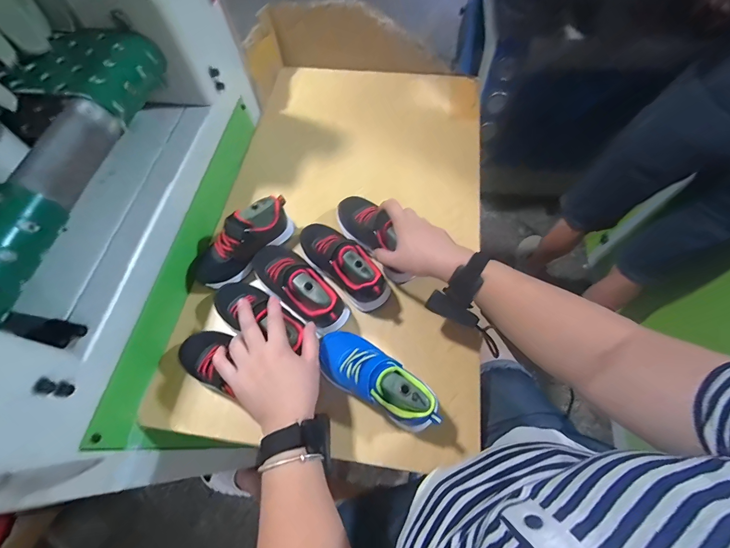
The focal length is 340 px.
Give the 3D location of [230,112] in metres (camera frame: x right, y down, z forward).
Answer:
(-0.245, -0.294, 0.615)

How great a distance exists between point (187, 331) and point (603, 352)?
545 millimetres

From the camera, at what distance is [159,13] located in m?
0.450

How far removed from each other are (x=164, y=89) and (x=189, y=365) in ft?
1.440

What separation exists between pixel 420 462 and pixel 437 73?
2.582 feet

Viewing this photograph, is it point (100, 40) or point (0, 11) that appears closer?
point (0, 11)

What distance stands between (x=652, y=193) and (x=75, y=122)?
1060 millimetres

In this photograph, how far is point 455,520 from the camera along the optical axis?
0.350 metres

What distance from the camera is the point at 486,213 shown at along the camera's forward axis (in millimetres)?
1470

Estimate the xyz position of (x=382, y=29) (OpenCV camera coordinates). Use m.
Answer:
(0.036, -0.528, 0.727)

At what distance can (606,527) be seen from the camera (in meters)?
0.207

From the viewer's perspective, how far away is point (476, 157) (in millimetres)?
642

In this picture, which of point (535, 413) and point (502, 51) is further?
point (502, 51)

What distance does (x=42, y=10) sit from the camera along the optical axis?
44.1 centimetres

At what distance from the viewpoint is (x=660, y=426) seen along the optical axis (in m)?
0.304

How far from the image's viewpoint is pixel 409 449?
442 millimetres

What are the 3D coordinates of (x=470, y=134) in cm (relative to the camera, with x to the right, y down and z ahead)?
(20.1, -26.6, 64.1)

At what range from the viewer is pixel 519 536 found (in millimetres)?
224

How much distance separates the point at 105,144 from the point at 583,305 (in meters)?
0.616

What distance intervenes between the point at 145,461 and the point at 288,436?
0.956 ft

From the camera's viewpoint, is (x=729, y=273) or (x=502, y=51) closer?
(x=729, y=273)

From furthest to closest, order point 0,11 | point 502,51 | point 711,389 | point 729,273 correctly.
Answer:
point 502,51, point 729,273, point 0,11, point 711,389

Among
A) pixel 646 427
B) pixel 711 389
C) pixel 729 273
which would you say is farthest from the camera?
pixel 729 273
